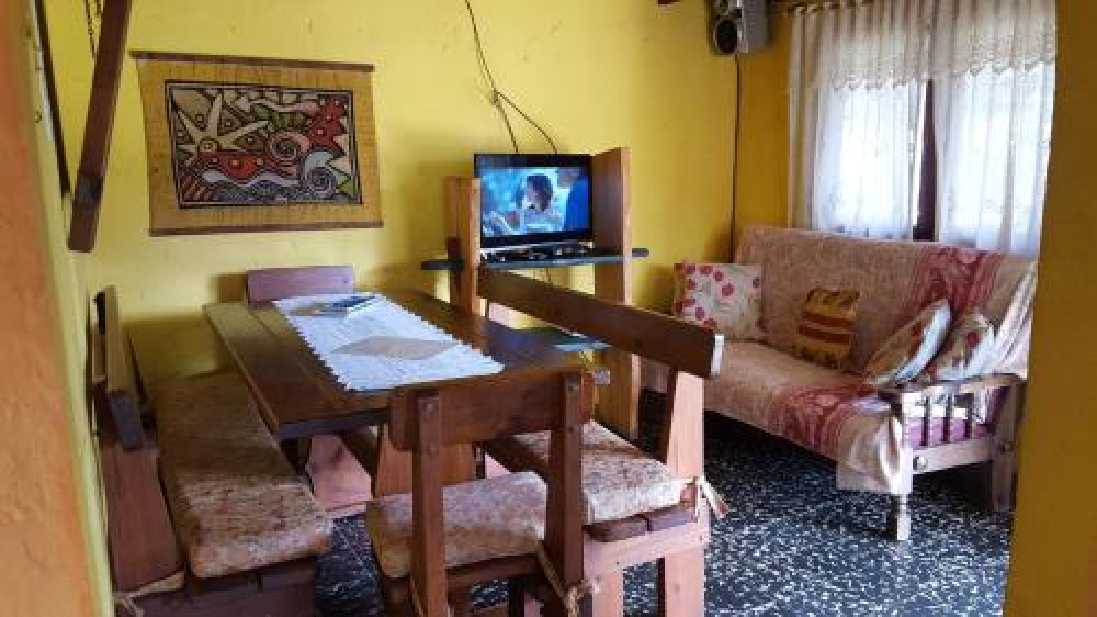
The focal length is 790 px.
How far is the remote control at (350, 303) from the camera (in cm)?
270.1
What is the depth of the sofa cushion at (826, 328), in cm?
326.6
